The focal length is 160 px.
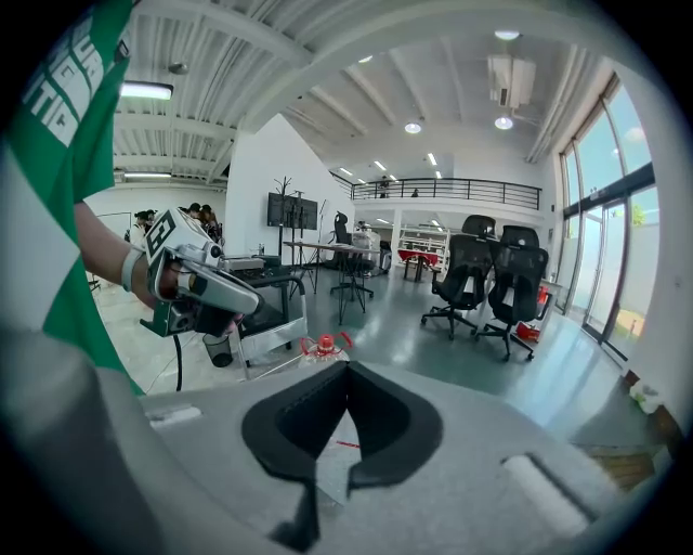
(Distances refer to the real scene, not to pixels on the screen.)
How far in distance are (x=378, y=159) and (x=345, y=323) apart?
6946mm

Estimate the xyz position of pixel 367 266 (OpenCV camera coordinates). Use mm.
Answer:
(285, -205, 2382)

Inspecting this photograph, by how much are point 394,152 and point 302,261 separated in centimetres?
562.2

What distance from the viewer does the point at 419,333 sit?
1536 mm

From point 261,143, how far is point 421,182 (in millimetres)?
5675

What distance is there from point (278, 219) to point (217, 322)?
3559 mm

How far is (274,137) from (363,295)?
12.105 ft

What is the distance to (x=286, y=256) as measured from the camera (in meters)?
3.618

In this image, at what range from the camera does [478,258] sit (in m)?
1.259

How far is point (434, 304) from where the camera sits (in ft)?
7.867

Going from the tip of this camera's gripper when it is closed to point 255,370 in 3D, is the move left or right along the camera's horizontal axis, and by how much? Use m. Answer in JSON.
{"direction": "left", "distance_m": 0.808}

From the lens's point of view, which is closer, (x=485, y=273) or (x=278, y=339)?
(x=278, y=339)

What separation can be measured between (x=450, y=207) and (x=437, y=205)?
0.471 metres

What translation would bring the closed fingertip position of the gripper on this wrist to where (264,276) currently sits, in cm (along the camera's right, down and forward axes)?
(-65.5, -7.8, 110.7)

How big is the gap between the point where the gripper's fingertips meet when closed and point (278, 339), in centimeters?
105.3

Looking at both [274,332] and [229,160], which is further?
[229,160]

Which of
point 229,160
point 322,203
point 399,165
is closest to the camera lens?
point 229,160

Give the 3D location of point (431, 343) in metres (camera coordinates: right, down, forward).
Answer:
(0.774, 0.585, 1.370)

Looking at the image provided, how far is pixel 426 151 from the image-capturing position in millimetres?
4832

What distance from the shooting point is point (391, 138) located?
16.343ft

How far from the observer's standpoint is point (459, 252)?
1324 mm

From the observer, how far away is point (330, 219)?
4483 millimetres

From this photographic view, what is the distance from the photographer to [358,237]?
3.685 metres

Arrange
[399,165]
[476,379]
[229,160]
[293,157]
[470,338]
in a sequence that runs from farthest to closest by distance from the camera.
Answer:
[399,165], [293,157], [229,160], [470,338], [476,379]

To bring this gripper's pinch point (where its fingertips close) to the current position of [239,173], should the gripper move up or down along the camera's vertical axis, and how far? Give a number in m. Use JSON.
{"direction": "up", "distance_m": 1.836}

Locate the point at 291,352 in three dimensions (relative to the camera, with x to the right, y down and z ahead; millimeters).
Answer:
(-567, 731, 1517)
